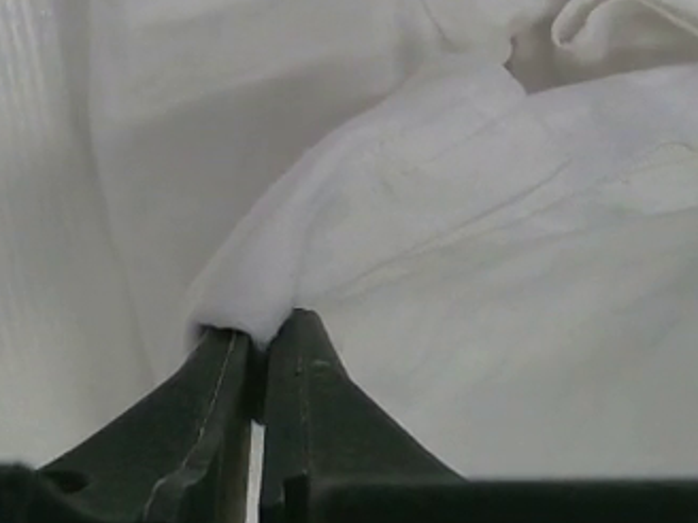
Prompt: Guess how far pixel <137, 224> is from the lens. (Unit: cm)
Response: 20.4 centimeters.

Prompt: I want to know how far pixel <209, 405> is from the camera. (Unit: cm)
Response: 9.7 centimeters.

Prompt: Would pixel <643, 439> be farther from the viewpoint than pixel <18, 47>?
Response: Yes.

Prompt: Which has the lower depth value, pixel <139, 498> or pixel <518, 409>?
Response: Pixel <139, 498>.

